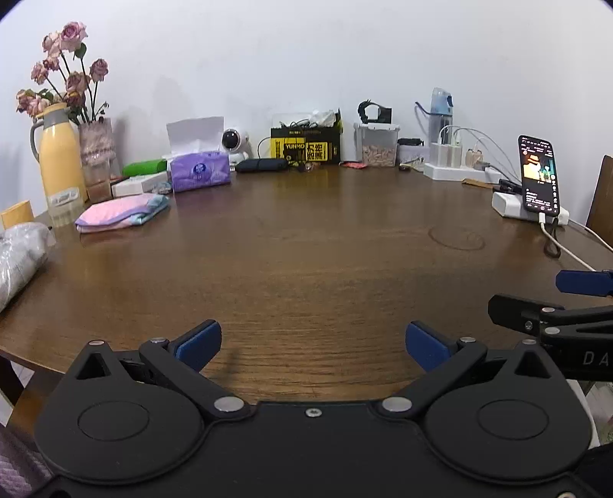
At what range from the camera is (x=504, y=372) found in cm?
6.3

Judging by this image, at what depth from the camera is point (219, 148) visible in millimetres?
611

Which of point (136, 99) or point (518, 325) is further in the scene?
point (136, 99)

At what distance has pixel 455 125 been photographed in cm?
77.5

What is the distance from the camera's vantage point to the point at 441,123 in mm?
748

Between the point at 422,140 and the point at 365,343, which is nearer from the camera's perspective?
the point at 365,343

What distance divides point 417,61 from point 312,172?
1.653 ft

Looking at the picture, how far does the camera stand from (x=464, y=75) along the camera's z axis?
69.9 cm

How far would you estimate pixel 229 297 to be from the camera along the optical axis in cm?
23.3

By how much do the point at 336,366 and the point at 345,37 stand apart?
2.857 ft

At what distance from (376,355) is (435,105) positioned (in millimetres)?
811

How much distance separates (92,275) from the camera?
265 millimetres

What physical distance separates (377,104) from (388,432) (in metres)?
0.798

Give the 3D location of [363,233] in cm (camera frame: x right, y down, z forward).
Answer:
(6.2, -2.3, 34.9)

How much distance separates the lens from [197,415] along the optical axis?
0.054 meters

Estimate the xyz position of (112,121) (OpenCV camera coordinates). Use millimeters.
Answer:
(-712, -461, 752)

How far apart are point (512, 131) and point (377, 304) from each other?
0.970 meters

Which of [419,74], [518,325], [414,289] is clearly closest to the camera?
[518,325]

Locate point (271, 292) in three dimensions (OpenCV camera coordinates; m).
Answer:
(-0.035, 0.035, 0.239)

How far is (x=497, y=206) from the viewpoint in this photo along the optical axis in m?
0.420

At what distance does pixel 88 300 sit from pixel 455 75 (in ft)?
3.398

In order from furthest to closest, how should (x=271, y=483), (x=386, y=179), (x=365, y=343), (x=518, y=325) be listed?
(x=386, y=179), (x=365, y=343), (x=518, y=325), (x=271, y=483)

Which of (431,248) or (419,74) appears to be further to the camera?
(419,74)
